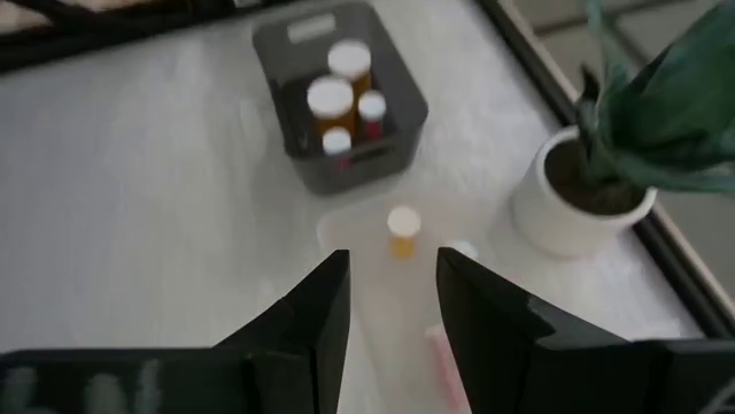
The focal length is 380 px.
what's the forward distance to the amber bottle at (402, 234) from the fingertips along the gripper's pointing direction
About 0.182 metres
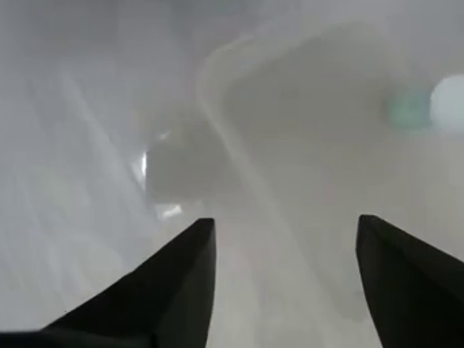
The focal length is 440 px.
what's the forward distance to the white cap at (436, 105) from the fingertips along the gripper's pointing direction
About 0.100 metres
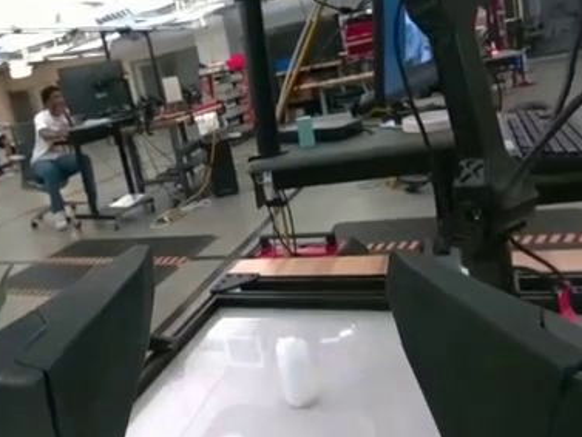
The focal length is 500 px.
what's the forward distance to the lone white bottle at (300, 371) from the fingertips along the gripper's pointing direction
About 0.298 metres
